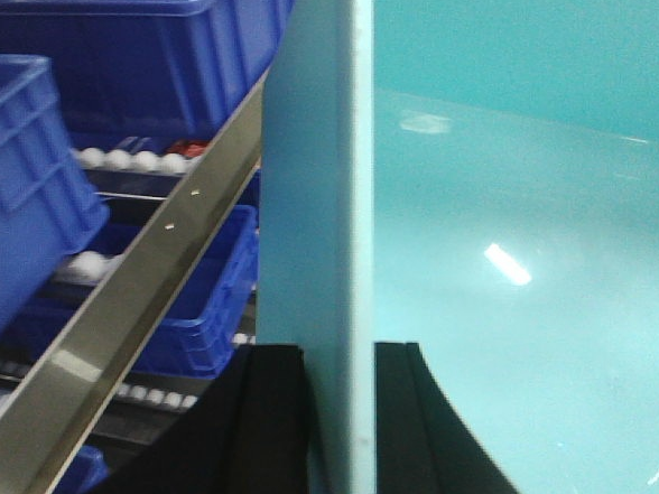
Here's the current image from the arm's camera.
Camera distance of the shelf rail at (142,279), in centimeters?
51.1 centimeters

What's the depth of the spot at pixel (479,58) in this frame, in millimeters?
223 millimeters

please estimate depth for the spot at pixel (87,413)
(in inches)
18.5 inches

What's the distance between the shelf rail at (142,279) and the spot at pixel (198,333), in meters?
0.362 meters

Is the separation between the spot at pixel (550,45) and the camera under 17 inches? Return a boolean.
True

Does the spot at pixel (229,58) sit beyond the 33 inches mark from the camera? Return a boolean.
False

